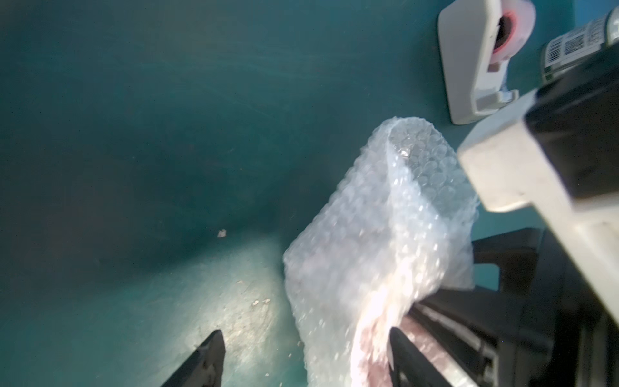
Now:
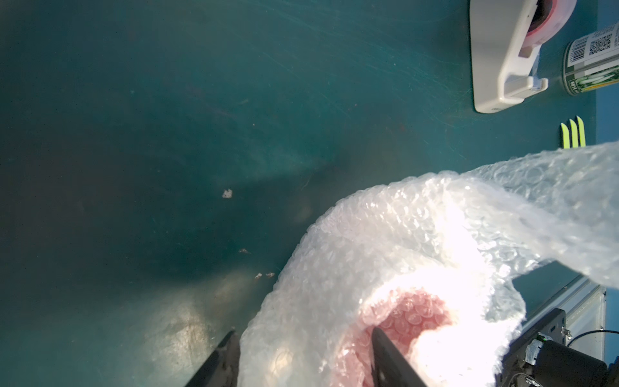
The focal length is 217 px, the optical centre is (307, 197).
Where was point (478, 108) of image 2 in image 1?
[454, 121]
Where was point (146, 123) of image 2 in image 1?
[147, 181]
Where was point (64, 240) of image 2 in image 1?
[85, 290]
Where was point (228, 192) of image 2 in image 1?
[222, 231]
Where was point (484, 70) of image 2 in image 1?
[457, 86]
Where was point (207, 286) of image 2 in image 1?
[210, 317]
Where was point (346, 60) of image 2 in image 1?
[322, 98]
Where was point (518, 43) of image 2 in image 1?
[485, 61]
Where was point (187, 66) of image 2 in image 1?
[178, 127]
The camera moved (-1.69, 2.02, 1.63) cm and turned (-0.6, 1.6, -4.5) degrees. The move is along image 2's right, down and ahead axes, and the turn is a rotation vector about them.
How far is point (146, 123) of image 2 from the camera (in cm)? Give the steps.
Same point in image 1: (147, 181)
Lens distortion: small
Corrected for the turn = (147, 181) rotated by (0.6, -1.6, 4.5) degrees = (139, 165)
Shift in y = 165 − 123 = 42 px
Pixels from centre = 165 − 197 = -32 px
Depth = (focal length × move down − pixels from centre × move ahead) ÷ shift = (217 × 2.02 − (-32) × 1.63) ÷ 42 = (438.34 − (-52.16)) ÷ 42 = 490.5 ÷ 42 = 11.7 cm
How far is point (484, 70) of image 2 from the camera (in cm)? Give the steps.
Same point in image 1: (457, 86)
Lens distortion: small, but non-square pixels can throw off triangulation
Depth ≈ 21.9 cm
